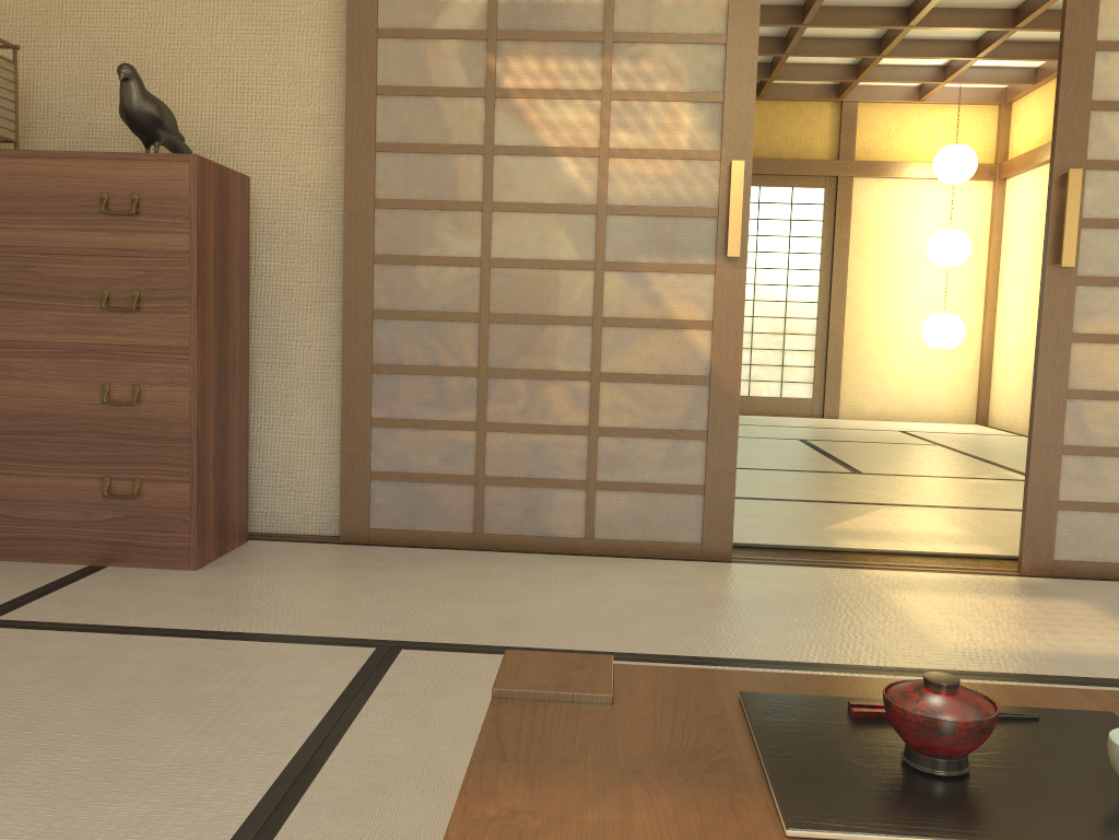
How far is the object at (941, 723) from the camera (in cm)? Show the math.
Edge pixels: (885, 714), (999, 714)
Real size ≈ 10.5 cm
Apparent size = 999 − 885 = 114 px
Focal length ≈ 970 px
Depth = focal length × real size ÷ apparent size = 970 × 10.5 ÷ 114 = 89.3 cm
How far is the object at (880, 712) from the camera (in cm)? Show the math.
Edge pixels: (848, 712), (1038, 714)
Real size ≈ 20.1 cm
Apparent size = √((1038 − 848)² + (714 − 712)²) = 190 px
Depth = focal length × real size ÷ apparent size = 970 × 20.1 ÷ 190 = 102.6 cm
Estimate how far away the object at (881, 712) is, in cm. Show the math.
Edge pixels: (848, 709), (1039, 719)
Real size ≈ 19.9 cm
Apparent size = √((1039 − 848)² + (719 − 709)²) = 191 px
Depth = focal length × real size ÷ apparent size = 970 × 19.9 ÷ 191 = 101.1 cm
